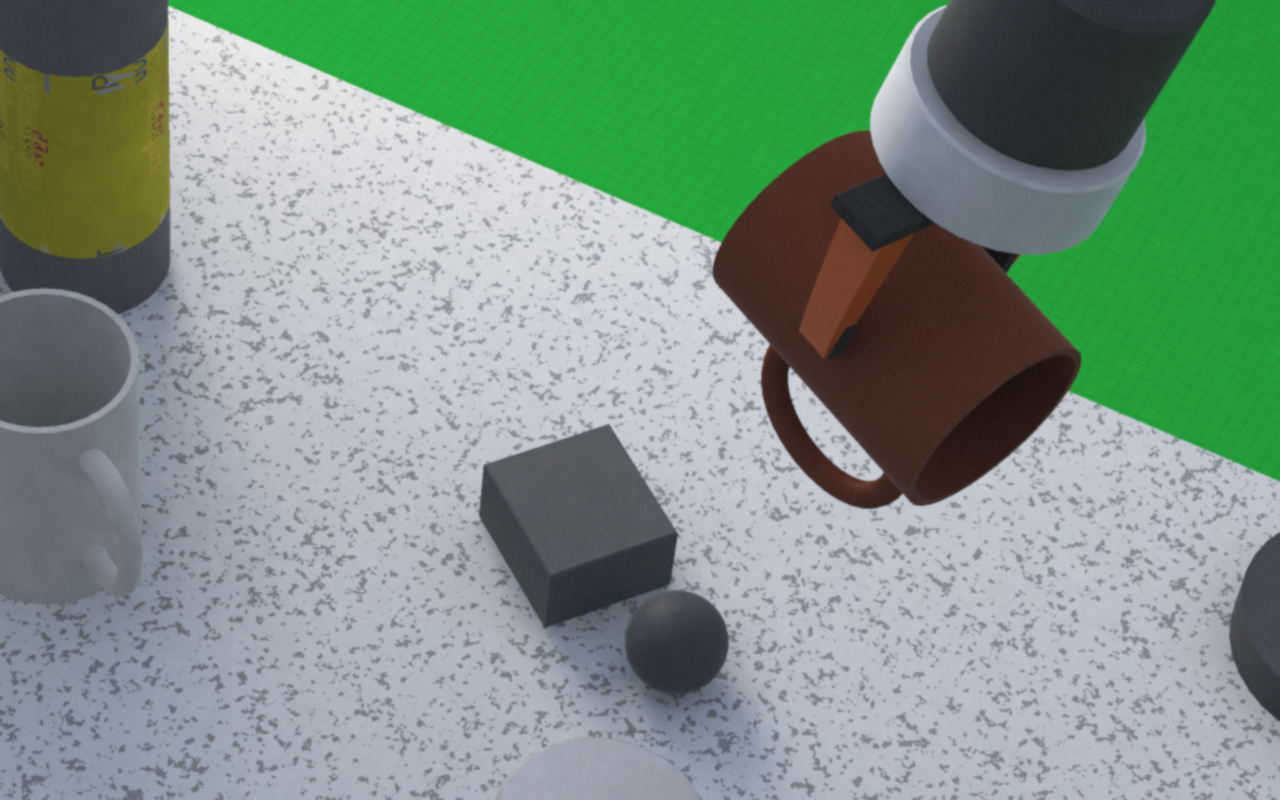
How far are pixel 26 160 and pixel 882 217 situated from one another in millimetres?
512

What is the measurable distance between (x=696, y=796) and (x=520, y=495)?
0.217 m

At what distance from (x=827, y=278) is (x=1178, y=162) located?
1.477 metres

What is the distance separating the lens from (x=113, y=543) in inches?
60.22

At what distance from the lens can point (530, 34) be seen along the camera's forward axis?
2.683m

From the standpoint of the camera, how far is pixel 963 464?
129.6 centimetres

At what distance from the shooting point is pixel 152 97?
1563 mm

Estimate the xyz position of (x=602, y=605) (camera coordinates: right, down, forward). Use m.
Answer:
(-0.016, 0.086, 1.561)

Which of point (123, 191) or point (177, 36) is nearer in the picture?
point (123, 191)

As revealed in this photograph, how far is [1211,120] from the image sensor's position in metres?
2.688

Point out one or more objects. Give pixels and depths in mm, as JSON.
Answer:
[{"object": "mug", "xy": [898, 344], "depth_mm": 1240}]

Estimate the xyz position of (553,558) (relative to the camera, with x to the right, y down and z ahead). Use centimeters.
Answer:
(-3.6, 6.5, 153.2)

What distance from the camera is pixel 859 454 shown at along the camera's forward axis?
5.350 feet

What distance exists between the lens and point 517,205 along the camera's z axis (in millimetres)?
1710

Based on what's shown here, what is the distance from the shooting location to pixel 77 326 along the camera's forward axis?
1.515 metres

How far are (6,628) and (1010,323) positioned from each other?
494 millimetres

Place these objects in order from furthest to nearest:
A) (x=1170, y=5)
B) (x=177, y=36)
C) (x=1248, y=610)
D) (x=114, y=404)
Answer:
(x=177, y=36), (x=1248, y=610), (x=114, y=404), (x=1170, y=5)

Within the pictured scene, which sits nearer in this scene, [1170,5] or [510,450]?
[1170,5]
